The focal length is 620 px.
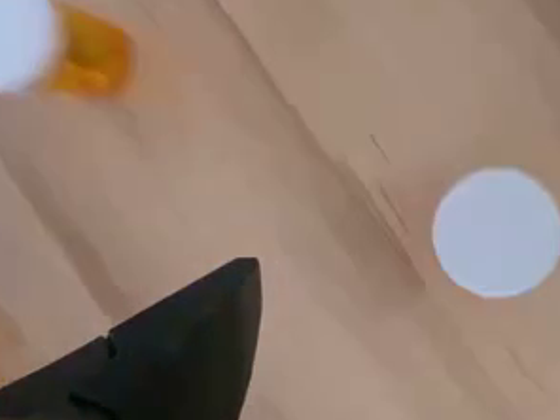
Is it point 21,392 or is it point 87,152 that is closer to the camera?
point 21,392

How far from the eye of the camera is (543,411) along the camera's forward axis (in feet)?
0.868

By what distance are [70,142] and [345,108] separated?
14.2 centimetres

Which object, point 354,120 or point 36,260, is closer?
point 354,120

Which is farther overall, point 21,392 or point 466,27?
point 466,27

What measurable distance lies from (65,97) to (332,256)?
0.518 feet

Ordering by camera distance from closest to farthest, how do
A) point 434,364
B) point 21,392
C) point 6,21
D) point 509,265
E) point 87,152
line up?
1. point 21,392
2. point 509,265
3. point 6,21
4. point 434,364
5. point 87,152

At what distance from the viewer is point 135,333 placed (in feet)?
0.258

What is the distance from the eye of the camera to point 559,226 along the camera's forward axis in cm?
19.6

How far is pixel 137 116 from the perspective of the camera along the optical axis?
0.314m

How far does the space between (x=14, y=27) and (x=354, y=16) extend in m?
0.141

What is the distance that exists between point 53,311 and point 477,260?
0.225m

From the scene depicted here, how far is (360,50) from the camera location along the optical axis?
0.913 feet

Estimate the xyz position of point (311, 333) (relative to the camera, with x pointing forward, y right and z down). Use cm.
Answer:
(29.4, 1.6, 5.9)

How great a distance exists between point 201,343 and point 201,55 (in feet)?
0.787

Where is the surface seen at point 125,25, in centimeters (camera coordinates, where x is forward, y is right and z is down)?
(31.2, -7.5, -9.2)

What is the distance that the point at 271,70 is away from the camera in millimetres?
292

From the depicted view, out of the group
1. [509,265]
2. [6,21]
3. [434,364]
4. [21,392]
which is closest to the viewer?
[21,392]

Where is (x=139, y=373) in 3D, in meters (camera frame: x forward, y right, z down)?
(0.069, -0.015, 0.017)

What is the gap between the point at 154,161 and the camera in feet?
1.026

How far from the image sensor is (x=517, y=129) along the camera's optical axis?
260 mm

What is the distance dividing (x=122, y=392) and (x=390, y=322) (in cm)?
23.0

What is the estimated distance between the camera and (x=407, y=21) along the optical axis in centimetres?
27.1
